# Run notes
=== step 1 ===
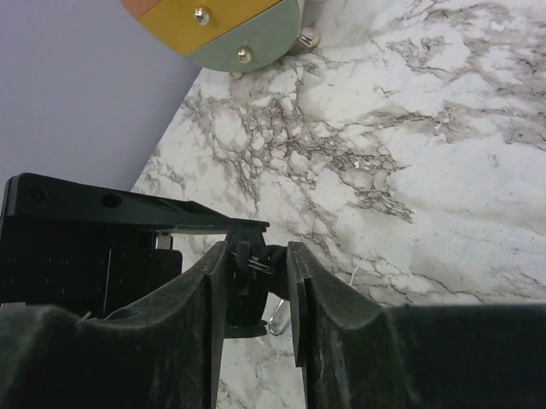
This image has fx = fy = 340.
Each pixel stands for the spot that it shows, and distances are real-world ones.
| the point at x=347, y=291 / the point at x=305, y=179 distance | 32.3 centimeters |
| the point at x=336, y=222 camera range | 36.0 centimeters |
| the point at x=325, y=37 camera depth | 46.5 centimeters |
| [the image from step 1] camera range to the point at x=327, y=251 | 35.6 centimeters |
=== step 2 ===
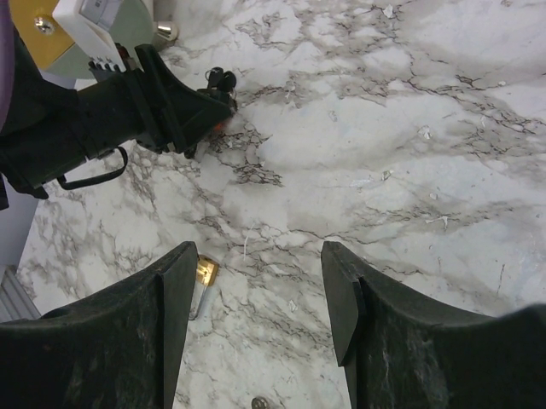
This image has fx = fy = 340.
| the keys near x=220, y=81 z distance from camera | 38.2 centimeters |
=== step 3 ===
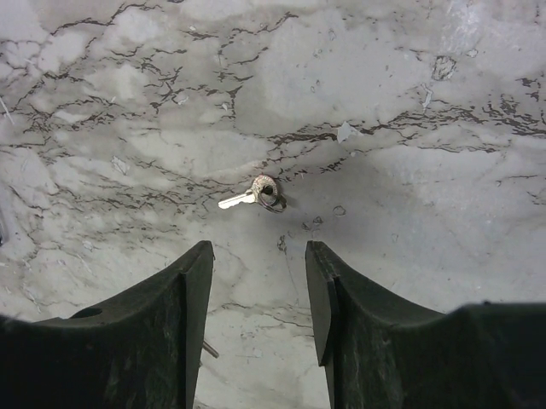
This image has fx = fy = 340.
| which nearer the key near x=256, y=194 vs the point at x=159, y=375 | the point at x=159, y=375 |
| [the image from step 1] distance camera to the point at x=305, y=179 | 40.8 centimeters |
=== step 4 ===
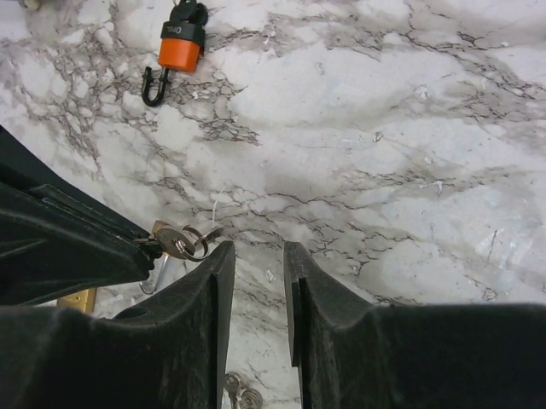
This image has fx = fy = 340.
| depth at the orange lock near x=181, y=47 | 32.0 centimeters |
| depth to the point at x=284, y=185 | 29.1 centimeters |
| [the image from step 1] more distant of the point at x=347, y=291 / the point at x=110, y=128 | the point at x=110, y=128 |
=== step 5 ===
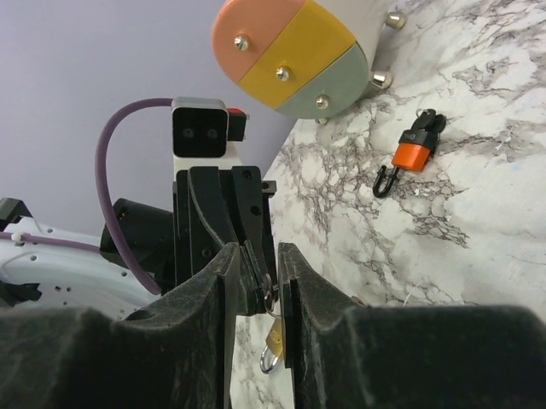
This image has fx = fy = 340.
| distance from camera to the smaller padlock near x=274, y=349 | 43.4 centimeters |
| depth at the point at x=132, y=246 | 29.2 centimeters |
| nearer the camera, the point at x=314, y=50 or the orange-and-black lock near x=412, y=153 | the orange-and-black lock near x=412, y=153 |
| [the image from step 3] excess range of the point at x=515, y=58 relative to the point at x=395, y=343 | 7.3 centimeters |
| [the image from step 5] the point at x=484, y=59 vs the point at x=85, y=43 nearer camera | the point at x=484, y=59 |
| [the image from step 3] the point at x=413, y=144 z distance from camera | 14.0 centimeters |
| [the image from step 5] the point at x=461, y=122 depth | 34.8 centimeters |
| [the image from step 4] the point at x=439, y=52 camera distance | 24.9 centimeters |
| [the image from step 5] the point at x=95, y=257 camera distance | 35.8 centimeters |
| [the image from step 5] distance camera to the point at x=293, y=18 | 41.9 centimeters |
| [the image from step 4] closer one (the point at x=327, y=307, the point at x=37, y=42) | the point at x=327, y=307 |
